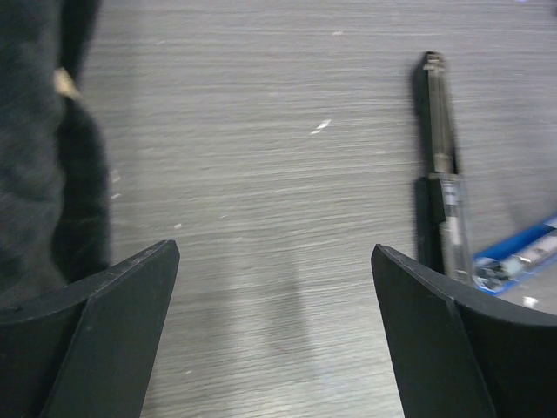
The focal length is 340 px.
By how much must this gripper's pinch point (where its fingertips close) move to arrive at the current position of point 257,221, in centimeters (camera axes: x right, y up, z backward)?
(-1.6, 0.8, -13.3)

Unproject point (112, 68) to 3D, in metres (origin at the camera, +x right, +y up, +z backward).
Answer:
(-0.152, 0.130, -0.310)

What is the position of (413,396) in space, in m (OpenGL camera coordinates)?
(0.042, -0.058, -0.104)

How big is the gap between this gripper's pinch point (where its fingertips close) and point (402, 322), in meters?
0.06

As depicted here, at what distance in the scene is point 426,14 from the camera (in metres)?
0.40

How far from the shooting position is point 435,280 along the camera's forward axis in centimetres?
9.9

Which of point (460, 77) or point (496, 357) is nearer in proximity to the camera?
point (496, 357)

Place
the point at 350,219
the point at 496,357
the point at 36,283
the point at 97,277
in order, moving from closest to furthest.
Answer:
the point at 496,357
the point at 97,277
the point at 36,283
the point at 350,219

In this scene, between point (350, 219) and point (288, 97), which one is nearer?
point (350, 219)

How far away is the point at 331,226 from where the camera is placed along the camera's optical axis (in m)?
0.29

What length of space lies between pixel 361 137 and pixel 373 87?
64 millimetres

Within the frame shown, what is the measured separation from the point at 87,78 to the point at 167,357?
248 millimetres

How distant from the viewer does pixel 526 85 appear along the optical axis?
0.39m

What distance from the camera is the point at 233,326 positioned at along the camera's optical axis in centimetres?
25.2

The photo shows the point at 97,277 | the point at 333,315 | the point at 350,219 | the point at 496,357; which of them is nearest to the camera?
the point at 496,357

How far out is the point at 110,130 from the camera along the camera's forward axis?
289 mm

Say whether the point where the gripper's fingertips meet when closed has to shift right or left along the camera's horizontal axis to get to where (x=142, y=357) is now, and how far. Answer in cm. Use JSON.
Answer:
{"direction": "left", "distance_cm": 4.3}

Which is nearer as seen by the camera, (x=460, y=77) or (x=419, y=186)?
(x=419, y=186)

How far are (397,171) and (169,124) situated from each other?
212mm

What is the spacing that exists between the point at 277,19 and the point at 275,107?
0.11 m

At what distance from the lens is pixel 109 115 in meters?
0.29

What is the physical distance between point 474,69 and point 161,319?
0.42 m

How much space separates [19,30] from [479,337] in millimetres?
250

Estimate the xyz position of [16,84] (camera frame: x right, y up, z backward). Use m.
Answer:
(-0.136, 0.065, -0.175)

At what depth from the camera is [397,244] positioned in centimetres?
29.4

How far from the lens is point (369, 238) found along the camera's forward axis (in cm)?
29.2

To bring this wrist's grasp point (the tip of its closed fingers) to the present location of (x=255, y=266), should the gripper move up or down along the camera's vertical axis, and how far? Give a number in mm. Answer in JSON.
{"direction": "down", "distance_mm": 28}
